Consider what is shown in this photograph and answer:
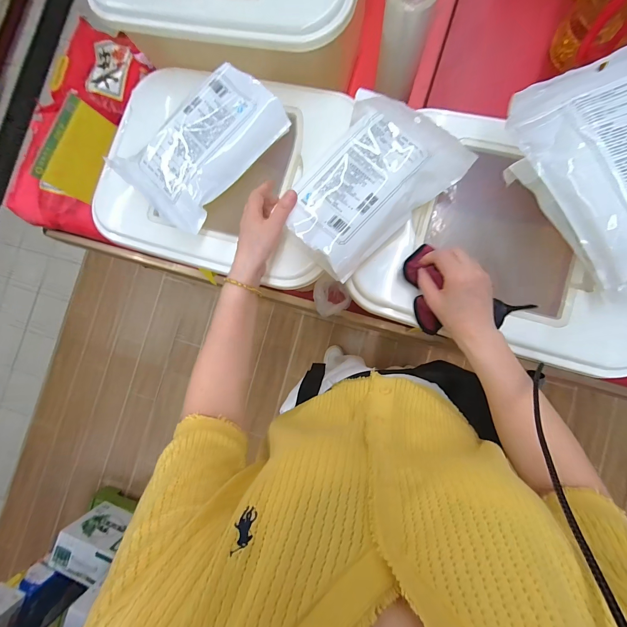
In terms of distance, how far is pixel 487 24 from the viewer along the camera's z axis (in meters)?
0.550

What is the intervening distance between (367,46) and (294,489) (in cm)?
83.9

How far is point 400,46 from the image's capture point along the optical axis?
0.474m

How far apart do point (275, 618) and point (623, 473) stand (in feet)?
5.709

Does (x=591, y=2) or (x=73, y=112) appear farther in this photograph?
(x=73, y=112)

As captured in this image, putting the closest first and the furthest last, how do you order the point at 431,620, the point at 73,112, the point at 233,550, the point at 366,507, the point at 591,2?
1. the point at 431,620
2. the point at 233,550
3. the point at 366,507
4. the point at 591,2
5. the point at 73,112

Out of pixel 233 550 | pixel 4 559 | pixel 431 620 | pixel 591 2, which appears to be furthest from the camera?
pixel 4 559

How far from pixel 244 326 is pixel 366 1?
2.286 feet

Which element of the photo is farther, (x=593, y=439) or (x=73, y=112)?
(x=593, y=439)

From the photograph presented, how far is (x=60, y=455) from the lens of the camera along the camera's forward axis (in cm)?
153.9

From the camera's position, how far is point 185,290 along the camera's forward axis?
1.561m

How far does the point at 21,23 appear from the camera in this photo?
1554 millimetres

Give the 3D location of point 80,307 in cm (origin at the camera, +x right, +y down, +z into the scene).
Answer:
(-122.8, -3.4, 158.9)

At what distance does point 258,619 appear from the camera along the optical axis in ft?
0.534

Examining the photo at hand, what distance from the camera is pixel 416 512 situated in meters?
0.226

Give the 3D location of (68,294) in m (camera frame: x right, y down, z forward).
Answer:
(-1.373, -0.109, 1.692)

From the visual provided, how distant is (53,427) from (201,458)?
1786mm

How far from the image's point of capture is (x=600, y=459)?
1.244 m

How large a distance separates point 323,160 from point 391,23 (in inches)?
9.32

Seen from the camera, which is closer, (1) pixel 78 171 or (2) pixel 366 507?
(2) pixel 366 507

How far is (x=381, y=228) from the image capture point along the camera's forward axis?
41.9cm

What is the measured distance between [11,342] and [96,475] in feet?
2.858

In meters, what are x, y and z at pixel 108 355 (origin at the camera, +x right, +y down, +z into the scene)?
(-1.067, 0.220, 1.570)
